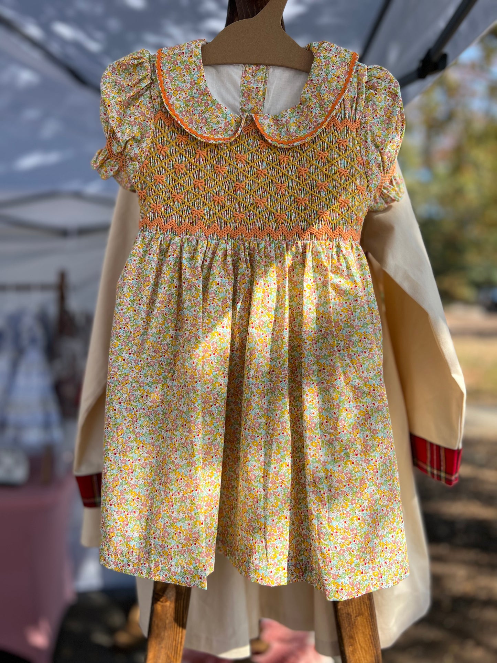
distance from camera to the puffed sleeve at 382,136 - 76.2cm
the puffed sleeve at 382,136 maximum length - 14.0cm
